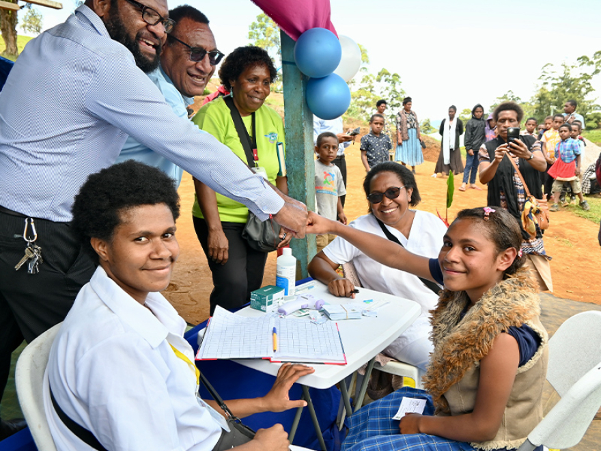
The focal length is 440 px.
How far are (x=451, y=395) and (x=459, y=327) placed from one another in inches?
9.3

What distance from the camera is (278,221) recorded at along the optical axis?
2.13 m

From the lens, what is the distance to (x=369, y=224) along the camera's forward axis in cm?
284

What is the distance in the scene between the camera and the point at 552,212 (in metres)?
10.2

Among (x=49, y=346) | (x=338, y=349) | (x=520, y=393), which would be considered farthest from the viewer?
(x=338, y=349)

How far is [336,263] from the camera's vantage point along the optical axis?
2.71 m

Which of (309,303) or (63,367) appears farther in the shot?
(309,303)

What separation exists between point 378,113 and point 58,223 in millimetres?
8125

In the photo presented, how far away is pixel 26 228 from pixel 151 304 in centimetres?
61

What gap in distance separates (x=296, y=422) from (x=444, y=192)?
38.0ft

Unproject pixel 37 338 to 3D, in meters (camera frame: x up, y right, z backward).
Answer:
(-0.32, -0.73, -1.24)

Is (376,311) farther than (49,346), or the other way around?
(376,311)

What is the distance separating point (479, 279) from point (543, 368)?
37cm

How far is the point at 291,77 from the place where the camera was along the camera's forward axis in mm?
3293

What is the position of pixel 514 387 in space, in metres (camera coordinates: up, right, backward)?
(-0.54, 0.71, -1.48)

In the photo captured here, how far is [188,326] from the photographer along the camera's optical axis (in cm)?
418

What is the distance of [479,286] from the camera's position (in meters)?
1.73

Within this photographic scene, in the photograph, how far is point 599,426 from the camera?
282 cm

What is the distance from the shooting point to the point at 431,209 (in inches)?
408

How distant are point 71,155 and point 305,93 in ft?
6.72

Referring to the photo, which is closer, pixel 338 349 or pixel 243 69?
pixel 338 349

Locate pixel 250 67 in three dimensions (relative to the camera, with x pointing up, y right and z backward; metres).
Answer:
(1.07, -0.34, -2.99)

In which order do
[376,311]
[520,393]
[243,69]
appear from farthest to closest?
[243,69] > [376,311] > [520,393]
